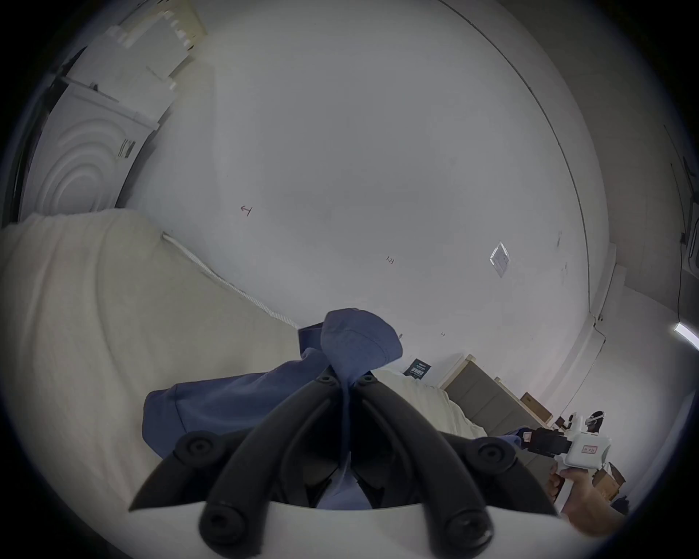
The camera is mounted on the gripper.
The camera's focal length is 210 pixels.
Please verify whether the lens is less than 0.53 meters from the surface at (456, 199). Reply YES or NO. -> NO
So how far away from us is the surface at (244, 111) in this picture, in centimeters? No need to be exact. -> 61 centimeters
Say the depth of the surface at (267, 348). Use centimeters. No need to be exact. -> 54 centimeters
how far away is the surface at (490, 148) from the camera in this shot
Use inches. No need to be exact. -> 35 inches
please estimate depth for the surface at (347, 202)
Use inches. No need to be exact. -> 33 inches
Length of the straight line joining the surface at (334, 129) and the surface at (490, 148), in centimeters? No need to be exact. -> 96 centimeters
